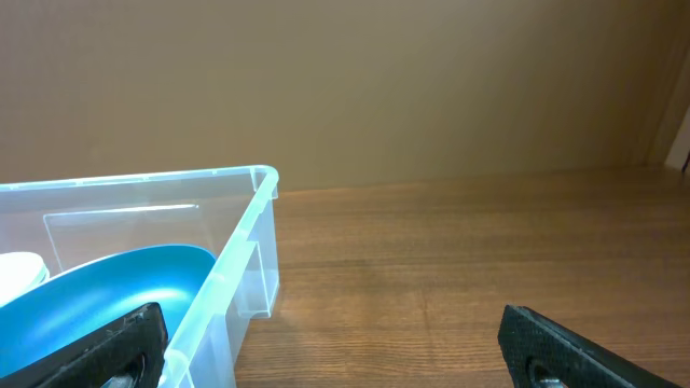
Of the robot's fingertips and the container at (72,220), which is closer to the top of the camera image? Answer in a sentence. The container at (72,220) is closer to the top edge than the robot's fingertips.
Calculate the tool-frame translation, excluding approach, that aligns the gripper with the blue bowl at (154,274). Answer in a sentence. The gripper should go 19.3 cm to the left and 15.2 cm down.
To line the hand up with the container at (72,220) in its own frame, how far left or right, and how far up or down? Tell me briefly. Move 31.8 cm to the left and 12.7 cm down.
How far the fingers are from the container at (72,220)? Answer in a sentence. The distance from the fingertips to the container at (72,220) is 44.4 cm.
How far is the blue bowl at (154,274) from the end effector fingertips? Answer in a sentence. The distance from the fingertips to the blue bowl is 32.7 cm.
